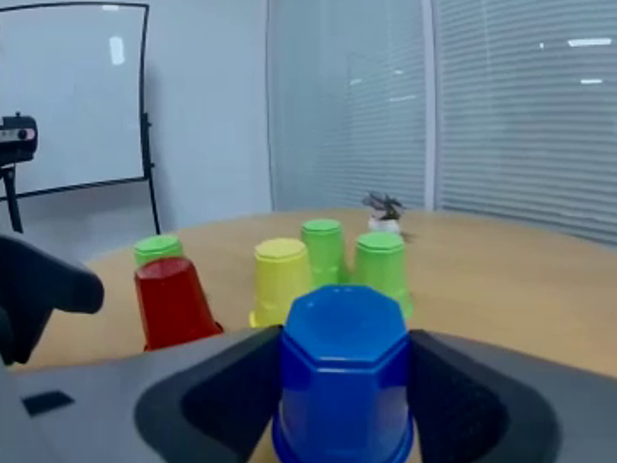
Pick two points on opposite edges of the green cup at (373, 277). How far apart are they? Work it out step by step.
Actual size ≈ 5.1 cm
Edge pixels: (352, 280), (404, 273)
Size in the image = √((404 − 352)² + (280 − 273)²) = 52 px
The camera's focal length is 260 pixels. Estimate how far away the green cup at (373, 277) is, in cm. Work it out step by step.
Distance from the camera = focal length × actual size / size in the image = 260 × 5.1 / 52 = 25.5 cm
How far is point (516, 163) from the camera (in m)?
0.598
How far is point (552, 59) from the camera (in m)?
0.484
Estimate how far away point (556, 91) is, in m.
0.495
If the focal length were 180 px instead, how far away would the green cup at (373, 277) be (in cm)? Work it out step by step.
Distance from the camera = focal length × actual size / size in the image = 180 × 5.1 / 52 = 17.7 cm
